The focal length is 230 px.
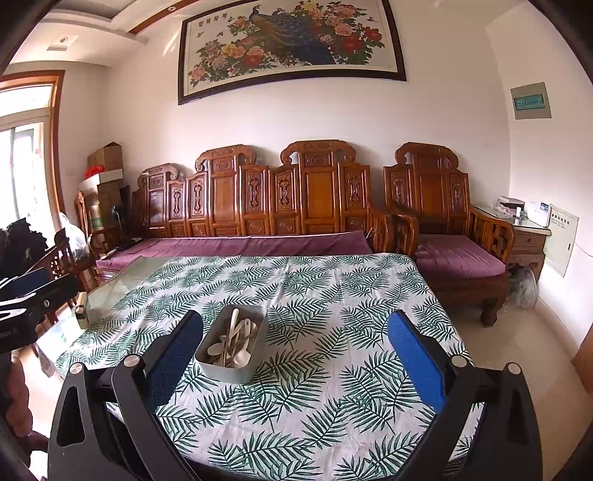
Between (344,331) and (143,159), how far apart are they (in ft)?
7.313

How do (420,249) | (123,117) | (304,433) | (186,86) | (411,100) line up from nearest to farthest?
1. (304,433)
2. (420,249)
3. (411,100)
4. (186,86)
5. (123,117)

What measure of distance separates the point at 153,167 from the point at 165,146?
0.223 meters

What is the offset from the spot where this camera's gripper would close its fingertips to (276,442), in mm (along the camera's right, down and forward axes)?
(-32, 283, 148)

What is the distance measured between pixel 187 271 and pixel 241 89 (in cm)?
142.2

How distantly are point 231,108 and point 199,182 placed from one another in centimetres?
64.4

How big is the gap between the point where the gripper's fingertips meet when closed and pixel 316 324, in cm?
47.1

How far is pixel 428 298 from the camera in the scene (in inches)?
24.13

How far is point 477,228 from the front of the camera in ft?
4.036

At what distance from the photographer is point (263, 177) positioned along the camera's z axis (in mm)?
1577

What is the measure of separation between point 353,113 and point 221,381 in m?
1.674

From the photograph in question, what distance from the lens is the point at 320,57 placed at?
121.7cm

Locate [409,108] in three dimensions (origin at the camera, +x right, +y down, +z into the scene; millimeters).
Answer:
(830, -1032, 1274)

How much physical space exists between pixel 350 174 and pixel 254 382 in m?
1.404

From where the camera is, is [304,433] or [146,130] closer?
[304,433]

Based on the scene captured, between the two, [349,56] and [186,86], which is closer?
[349,56]

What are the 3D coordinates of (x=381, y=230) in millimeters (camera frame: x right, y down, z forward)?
(439, -98, 1103)

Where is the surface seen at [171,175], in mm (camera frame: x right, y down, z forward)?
(-1066, -644, 1689)

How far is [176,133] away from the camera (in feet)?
5.210

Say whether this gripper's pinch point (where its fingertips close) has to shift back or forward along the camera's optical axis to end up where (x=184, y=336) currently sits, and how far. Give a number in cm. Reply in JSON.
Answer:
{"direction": "back", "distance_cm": 3.7}

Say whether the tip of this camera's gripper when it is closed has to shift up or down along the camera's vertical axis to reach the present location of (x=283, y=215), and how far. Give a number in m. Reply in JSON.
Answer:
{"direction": "up", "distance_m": 0.281}

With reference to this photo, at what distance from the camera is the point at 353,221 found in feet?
4.997

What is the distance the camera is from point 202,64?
1.313 metres

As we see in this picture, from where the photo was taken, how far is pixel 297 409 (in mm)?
343

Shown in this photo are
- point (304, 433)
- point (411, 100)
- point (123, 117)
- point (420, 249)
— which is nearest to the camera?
point (304, 433)

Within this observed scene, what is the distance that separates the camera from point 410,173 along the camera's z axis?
4.582 feet

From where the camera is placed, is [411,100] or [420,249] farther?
[411,100]
